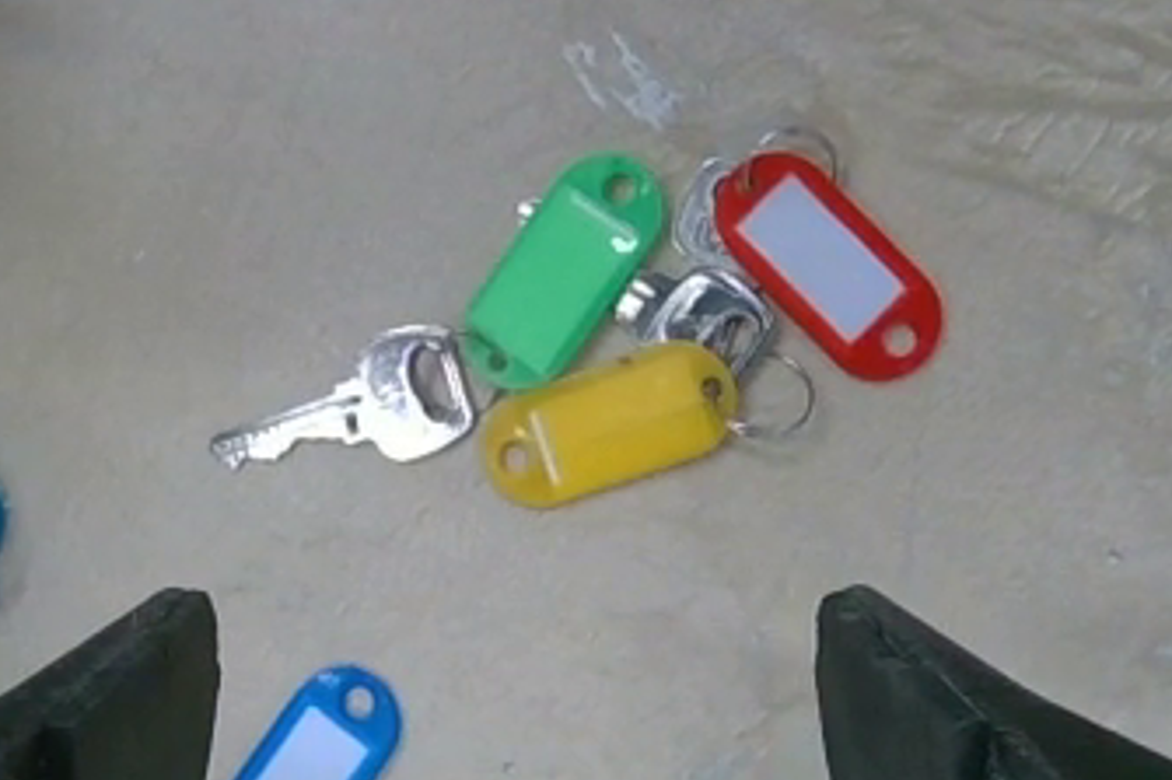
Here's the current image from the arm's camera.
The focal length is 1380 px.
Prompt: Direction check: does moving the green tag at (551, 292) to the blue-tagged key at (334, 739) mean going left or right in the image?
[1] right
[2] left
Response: [2]

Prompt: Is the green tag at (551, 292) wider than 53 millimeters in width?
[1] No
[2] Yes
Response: [1]

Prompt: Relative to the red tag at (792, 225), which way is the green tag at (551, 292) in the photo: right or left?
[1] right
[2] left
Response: [2]

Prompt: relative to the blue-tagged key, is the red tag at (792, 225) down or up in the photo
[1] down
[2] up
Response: [2]

